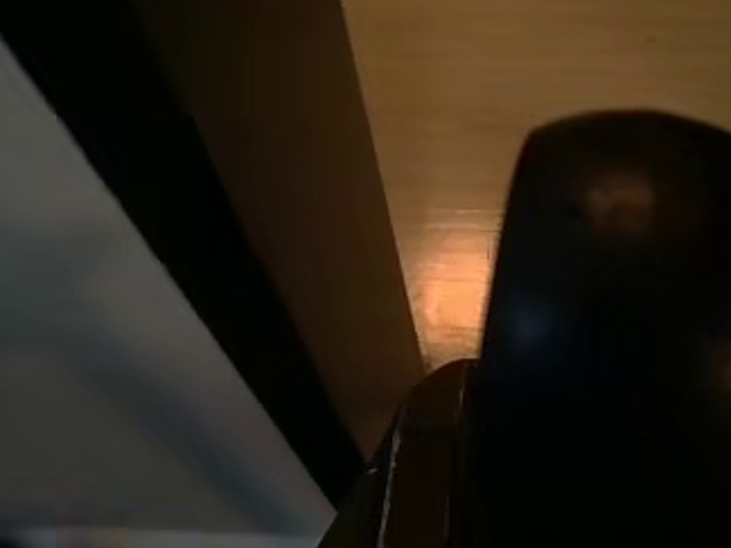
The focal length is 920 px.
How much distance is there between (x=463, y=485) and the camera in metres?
0.07

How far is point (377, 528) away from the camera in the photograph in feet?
0.26

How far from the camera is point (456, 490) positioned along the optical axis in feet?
0.25

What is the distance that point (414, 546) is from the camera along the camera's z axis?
0.07 meters
